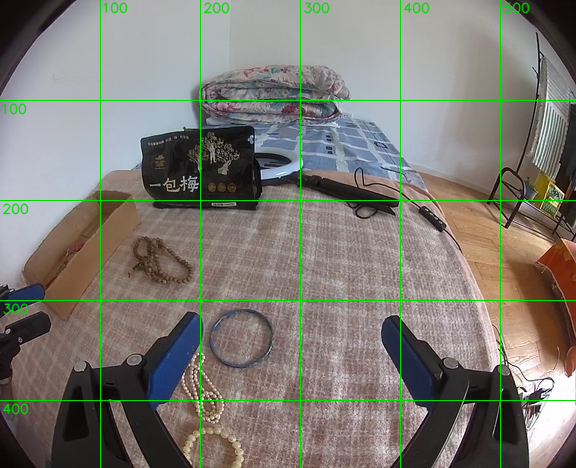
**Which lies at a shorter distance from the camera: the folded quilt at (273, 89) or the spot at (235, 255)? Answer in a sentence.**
Looking at the folded quilt at (273, 89) and the spot at (235, 255), the camera sits closer to the spot at (235, 255).

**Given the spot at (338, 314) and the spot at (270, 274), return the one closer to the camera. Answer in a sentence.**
When the spot at (338, 314) and the spot at (270, 274) are compared by distance to the camera, the closer is the spot at (338, 314).

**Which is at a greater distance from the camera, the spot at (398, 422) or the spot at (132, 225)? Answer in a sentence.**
In this photo, of the spot at (398, 422) and the spot at (132, 225), the more distant one is the spot at (132, 225).

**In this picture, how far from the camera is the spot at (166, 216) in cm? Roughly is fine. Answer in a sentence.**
The distance from the camera to the spot at (166, 216) is 38 centimetres.

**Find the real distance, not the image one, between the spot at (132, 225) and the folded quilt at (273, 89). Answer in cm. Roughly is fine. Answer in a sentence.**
The Euclidean distance from the spot at (132, 225) to the folded quilt at (273, 89) measures 92 centimetres.

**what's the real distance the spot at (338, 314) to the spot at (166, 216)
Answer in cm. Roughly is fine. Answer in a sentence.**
From the spot at (338, 314) to the spot at (166, 216) it is 35 centimetres.

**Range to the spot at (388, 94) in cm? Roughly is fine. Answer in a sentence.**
Along the camera's viewing axis, the spot at (388, 94) is 111 centimetres out.

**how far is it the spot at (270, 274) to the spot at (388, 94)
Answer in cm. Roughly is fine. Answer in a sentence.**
As the crow flies, the spot at (270, 274) to the spot at (388, 94) is 153 centimetres.

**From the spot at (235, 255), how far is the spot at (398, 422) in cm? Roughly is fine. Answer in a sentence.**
The estimated distance from the spot at (398, 422) to the spot at (235, 255) is 29 centimetres.

